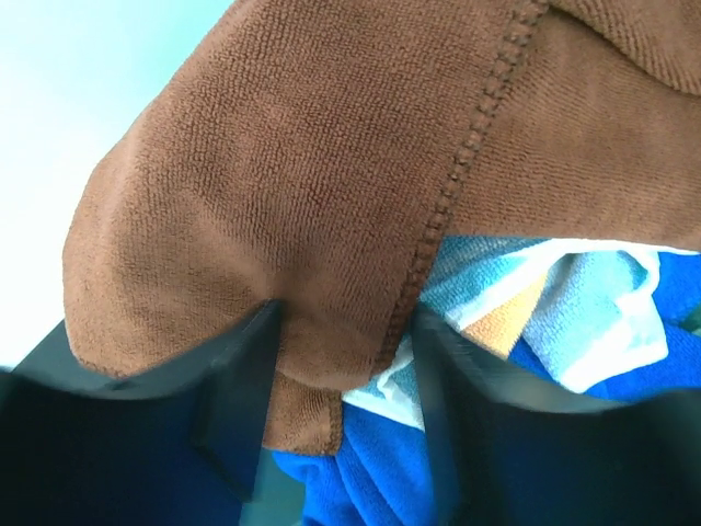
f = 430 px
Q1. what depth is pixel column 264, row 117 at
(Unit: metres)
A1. 0.107 m

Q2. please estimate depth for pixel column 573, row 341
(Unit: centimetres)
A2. 15.2 cm

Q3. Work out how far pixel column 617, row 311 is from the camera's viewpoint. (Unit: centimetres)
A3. 15.3 cm

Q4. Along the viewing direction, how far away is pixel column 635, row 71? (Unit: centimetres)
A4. 13.2 cm

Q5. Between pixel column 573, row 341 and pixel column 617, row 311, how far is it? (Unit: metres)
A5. 0.020 m

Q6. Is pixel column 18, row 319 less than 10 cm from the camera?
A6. No

